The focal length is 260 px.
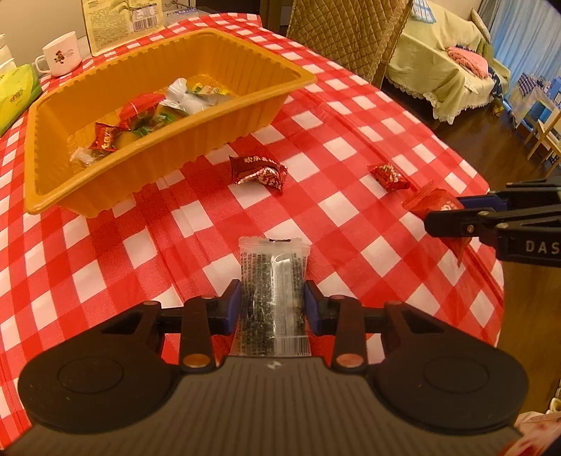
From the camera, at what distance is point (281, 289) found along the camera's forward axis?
14.9cm

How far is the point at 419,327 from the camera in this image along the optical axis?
0.077 meters

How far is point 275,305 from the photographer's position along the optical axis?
5.66 inches

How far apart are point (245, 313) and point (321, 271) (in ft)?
0.241

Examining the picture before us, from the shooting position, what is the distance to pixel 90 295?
0.162m

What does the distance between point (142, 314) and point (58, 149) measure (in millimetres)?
258

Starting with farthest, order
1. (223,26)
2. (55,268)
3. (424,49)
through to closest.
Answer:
(424,49), (223,26), (55,268)

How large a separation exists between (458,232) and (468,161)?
198.1cm

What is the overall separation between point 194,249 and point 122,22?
597 mm

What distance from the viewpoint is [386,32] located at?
579mm

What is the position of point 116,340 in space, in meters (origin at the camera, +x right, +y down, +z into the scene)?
(-0.046, 0.035, 0.061)

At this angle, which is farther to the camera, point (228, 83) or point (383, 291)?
point (228, 83)

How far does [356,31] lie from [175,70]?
0.670 meters

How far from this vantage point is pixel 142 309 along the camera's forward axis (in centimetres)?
8.5

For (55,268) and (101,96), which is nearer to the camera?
(55,268)

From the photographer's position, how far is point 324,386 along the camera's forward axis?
51mm

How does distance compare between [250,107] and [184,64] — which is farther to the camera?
[184,64]

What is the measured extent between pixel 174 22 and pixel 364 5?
1.866ft

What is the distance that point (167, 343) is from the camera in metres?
0.152

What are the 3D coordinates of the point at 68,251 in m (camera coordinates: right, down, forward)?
(-0.181, 0.026, 0.177)

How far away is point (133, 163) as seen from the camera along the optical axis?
6.92 inches

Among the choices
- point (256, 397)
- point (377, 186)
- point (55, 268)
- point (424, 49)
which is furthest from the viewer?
point (424, 49)

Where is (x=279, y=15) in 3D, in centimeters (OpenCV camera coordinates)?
(6.9, -227.7, 223.1)
